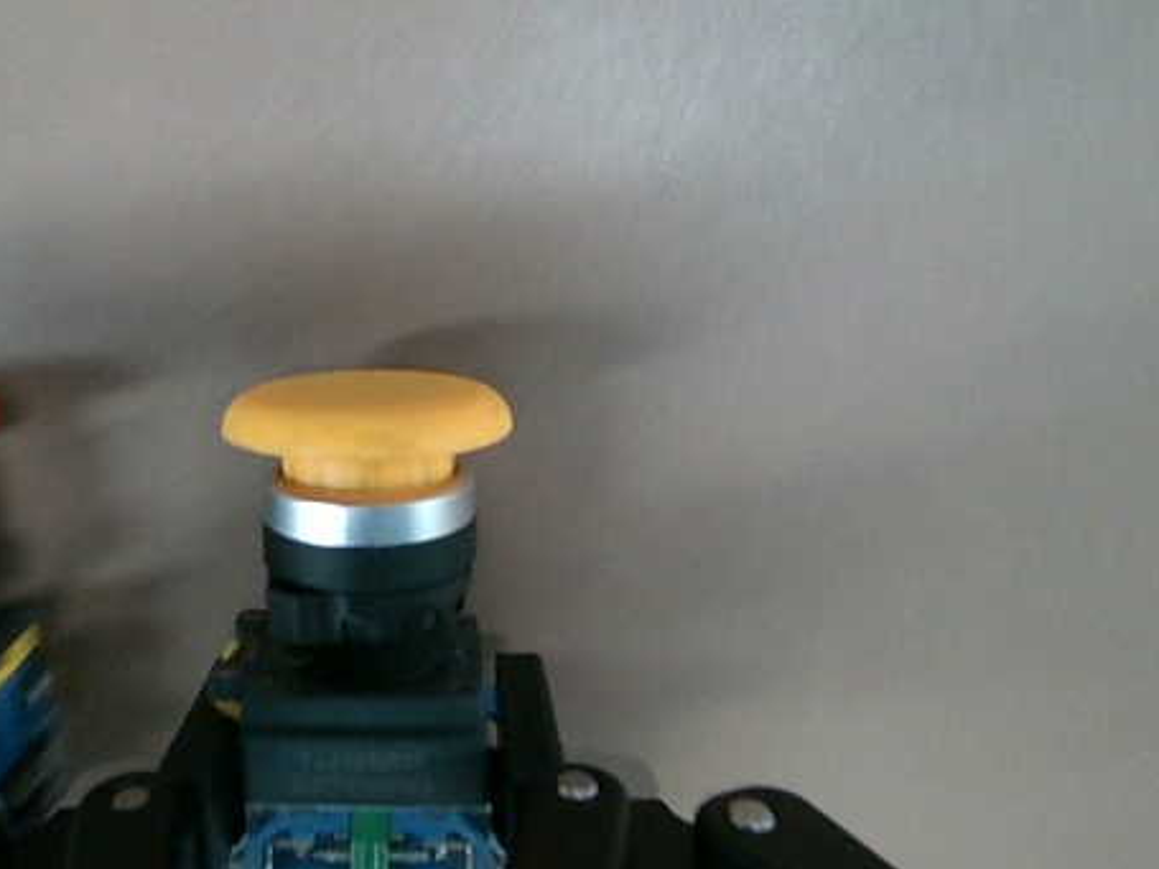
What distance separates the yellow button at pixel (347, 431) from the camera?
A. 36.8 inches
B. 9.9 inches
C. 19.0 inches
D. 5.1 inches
D. 5.1 inches

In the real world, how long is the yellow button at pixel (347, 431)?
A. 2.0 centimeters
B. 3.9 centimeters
B. 3.9 centimeters

